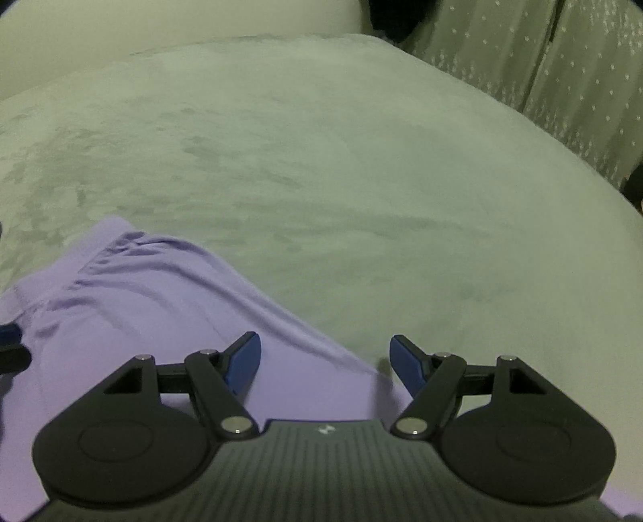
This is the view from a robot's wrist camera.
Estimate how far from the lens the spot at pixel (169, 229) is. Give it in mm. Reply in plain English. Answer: Depth: 206 millimeters.
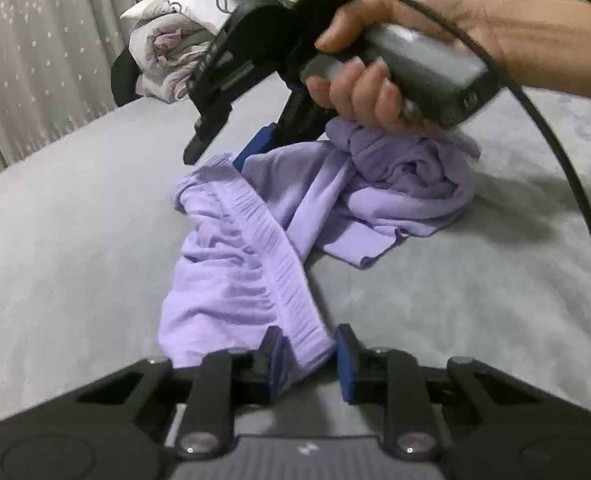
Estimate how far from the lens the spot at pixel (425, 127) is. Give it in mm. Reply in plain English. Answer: Depth: 189 millimeters.
